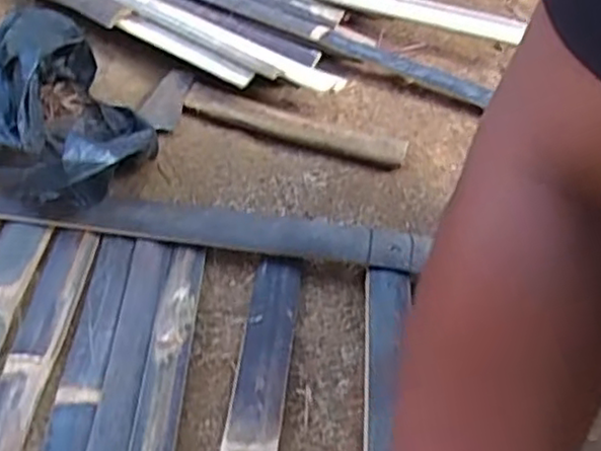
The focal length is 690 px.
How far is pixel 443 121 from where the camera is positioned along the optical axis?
2.548 feet

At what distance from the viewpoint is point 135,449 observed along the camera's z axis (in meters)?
0.50

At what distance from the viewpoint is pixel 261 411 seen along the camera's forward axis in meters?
0.54

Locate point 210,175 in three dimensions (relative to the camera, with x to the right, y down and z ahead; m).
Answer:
(-0.089, -0.049, 0.672)

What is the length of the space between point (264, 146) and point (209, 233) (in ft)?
0.48

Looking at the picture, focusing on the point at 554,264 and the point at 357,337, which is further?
the point at 357,337

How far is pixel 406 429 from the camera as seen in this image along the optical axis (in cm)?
31.8

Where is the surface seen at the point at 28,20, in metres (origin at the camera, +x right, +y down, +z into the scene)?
(-0.251, -0.188, 0.603)

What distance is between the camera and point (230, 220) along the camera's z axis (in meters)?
0.61

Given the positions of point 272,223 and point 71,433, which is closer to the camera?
point 71,433

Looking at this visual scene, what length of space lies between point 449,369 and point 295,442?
260 mm

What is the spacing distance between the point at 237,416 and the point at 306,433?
0.184 feet

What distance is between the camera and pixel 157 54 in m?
0.75

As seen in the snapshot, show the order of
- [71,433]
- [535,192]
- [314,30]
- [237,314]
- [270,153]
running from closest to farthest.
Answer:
[535,192], [71,433], [237,314], [270,153], [314,30]

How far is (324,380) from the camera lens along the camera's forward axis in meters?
0.57

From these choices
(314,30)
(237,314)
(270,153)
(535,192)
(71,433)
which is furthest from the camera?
(314,30)

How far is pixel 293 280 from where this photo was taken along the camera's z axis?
0.60 meters

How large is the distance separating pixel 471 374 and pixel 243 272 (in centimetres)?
32.9

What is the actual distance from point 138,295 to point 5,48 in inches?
9.40

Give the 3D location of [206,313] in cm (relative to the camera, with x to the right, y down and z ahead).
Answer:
(-8.0, 7.2, 58.8)

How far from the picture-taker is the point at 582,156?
26.9cm

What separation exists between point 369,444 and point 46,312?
27.0 centimetres

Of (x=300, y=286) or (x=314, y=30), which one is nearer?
(x=300, y=286)
